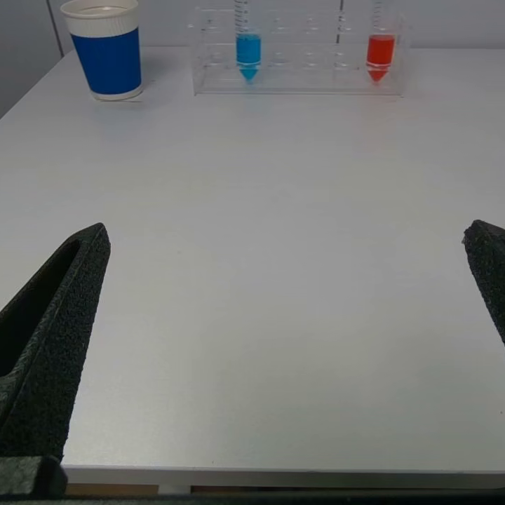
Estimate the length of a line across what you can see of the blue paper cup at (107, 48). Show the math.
True size ≈ 6.4 cm
Edges: (76, 51), (139, 47)
Size in pixels = √((139 − 76)² + (51 − 47)²) = 63 px
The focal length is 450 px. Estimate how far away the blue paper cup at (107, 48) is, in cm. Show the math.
Distance = focal length × true size / size in pixels = 450 × 6.4 / 63 = 45.7 cm
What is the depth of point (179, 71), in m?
0.57
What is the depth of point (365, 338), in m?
0.26
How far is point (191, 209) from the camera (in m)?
0.35
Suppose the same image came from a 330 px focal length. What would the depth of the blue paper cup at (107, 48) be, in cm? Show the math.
Distance = focal length × true size / size in pixels = 330 × 6.4 / 63 = 33.5 cm
